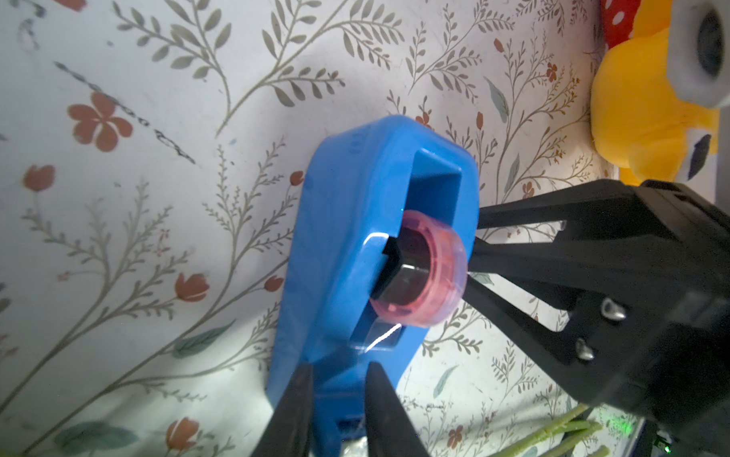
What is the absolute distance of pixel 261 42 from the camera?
97mm

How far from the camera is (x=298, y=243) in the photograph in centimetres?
10.4

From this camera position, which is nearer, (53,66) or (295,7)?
(53,66)

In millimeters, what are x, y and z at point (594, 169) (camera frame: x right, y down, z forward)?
(182, -44, 228)

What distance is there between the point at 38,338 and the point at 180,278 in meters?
0.04

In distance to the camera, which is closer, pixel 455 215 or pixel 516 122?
pixel 455 215

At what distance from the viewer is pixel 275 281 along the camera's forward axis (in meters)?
0.10

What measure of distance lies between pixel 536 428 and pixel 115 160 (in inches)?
11.90

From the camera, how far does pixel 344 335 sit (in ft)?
0.30

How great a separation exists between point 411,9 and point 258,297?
14.1 cm

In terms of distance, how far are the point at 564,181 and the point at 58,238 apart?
274 mm

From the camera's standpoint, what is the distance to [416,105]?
0.442 feet

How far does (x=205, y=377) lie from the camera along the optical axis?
95 mm

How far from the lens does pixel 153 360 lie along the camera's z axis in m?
0.09

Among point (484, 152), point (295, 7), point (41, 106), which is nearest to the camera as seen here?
point (41, 106)

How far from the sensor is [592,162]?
0.23 meters

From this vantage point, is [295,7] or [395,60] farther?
[395,60]

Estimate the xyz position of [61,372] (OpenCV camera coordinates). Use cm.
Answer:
(-9.2, 4.1, 7.5)

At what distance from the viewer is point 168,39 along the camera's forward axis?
83 millimetres

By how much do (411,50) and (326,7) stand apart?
45mm

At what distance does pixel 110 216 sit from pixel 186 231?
0.069 feet

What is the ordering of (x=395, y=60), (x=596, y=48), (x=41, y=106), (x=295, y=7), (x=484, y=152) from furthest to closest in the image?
(x=596, y=48), (x=484, y=152), (x=395, y=60), (x=295, y=7), (x=41, y=106)

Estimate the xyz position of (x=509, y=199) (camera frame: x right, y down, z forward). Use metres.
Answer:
(0.091, -0.017, 0.178)
